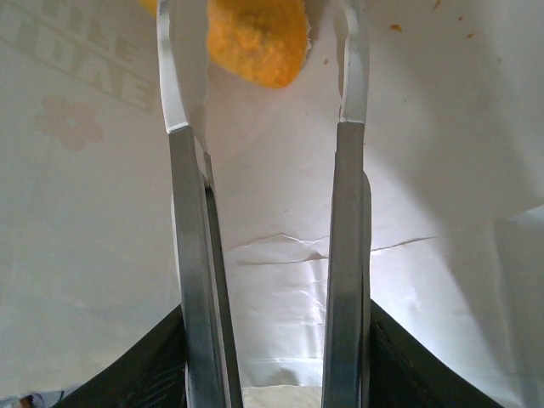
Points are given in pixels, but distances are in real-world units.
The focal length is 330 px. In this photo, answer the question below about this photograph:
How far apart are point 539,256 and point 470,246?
1.01 inches

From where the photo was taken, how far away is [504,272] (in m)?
0.149

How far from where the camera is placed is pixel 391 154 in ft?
0.570

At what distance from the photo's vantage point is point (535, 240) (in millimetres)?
141

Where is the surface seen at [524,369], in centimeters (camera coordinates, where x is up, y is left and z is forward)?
(-7.5, -11.3, 14.8)

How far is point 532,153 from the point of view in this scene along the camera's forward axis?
0.138 m

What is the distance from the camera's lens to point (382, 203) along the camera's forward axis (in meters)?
0.179

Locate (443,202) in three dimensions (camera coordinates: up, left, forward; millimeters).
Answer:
(0, -83, 161)

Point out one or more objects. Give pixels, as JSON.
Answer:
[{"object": "bag", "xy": [86, 221]}]

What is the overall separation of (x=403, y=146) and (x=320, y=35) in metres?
0.081

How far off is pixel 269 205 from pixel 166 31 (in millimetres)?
145

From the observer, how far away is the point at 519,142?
5.51 inches

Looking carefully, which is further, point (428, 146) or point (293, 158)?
point (293, 158)

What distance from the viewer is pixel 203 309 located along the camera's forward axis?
0.081m

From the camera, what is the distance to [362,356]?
76 millimetres

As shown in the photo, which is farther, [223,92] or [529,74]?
[223,92]

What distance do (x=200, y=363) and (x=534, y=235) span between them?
0.145 meters

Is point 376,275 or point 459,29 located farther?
point 376,275
